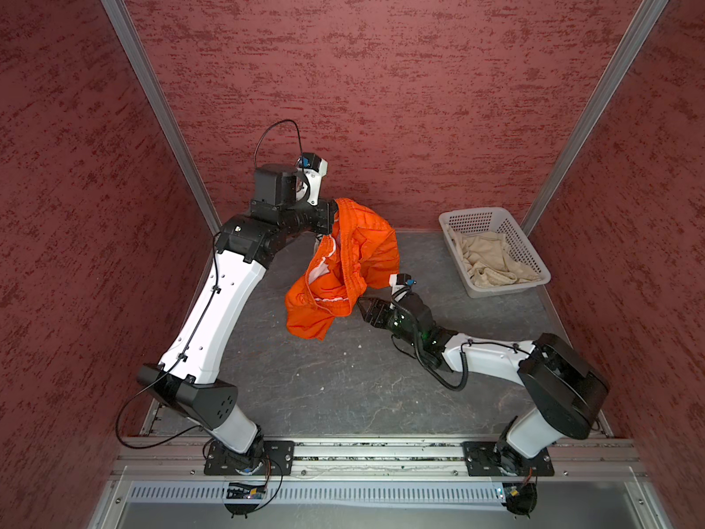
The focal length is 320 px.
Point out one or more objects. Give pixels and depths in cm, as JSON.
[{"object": "white slotted cable duct", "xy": [215, 494], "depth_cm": 71.1}]
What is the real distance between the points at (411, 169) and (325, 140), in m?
0.29
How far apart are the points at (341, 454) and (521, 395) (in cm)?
50.0
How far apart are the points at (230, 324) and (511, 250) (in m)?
1.00
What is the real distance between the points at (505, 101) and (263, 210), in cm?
76.9
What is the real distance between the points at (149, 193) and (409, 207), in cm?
82.0
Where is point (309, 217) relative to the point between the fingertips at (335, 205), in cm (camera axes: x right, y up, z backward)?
-4.0, -4.2, 11.3
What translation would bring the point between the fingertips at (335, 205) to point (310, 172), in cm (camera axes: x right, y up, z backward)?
-3.9, 4.1, 11.4
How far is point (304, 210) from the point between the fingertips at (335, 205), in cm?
13.4
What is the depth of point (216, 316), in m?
0.43
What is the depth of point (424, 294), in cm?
106.1
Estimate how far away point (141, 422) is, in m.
0.84
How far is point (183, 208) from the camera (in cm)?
104.5
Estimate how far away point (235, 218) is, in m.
0.49
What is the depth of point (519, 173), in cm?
107.3
